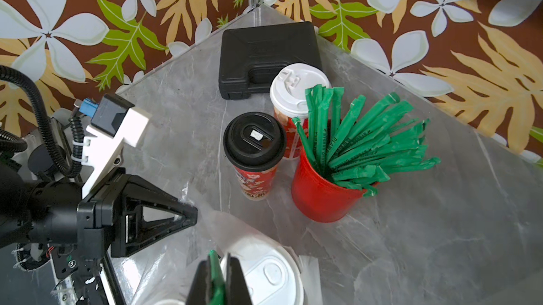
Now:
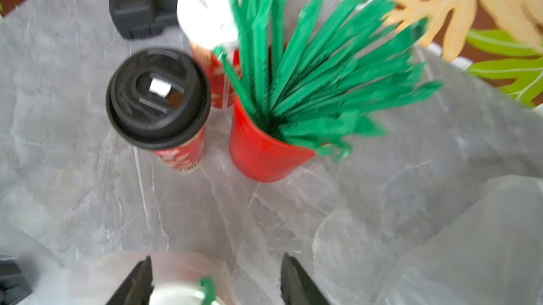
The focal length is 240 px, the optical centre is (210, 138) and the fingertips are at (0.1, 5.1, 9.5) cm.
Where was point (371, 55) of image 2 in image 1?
[399, 135]
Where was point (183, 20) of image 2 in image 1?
[273, 98]
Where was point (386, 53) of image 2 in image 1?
[407, 135]
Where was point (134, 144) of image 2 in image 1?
[235, 165]
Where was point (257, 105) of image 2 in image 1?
[317, 157]
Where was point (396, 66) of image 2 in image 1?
[411, 144]
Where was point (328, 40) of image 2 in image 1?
[370, 122]
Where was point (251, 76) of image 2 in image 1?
[314, 137]
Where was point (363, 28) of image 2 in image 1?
[392, 118]
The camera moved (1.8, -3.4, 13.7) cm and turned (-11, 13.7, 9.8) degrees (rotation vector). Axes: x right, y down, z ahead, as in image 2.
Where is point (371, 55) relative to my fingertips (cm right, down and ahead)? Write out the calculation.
In image 1: (399, 135)
Lens distortion: small
Without the rotation = (399, 135) rotated by (11, -13.7, -9.8) degrees = (317, 67)
Disparity in x = 317 - 371 = -54 px
Pixels from centre = 317 - 210 = 107 px
Depth = (focal length * move right - pixels from centre * move ahead) / disparity = (240 * 1.8 - 107 * 13.7) / (-54) = (432 - 1465.9) / (-54) = -1033.9 / (-54) = 19.1 cm
Right of the camera ~ 12.9 cm
Down from the camera ~ -6.1 cm
Offset = (right, down, depth) - fingertips = (12.9, -6.1, 19.1) - (0.1, 5.1, 9.5) = (12.8, -11.2, 9.6) cm
Would the fingertips close on that exact spot? no
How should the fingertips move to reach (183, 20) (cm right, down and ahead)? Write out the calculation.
In image 1: (273, 98)
Lens distortion: small, but non-square pixels can throw off triangulation
Depth ~ 22.8 cm
Right of the camera ~ -2.6 cm
Down from the camera ~ -10.5 cm
Offset = (right, down, depth) - fingertips = (-2.6, -10.5, 22.8) - (0.1, 5.1, 9.5) = (-2.7, -15.6, 13.3) cm
Would the fingertips close on that exact spot? no
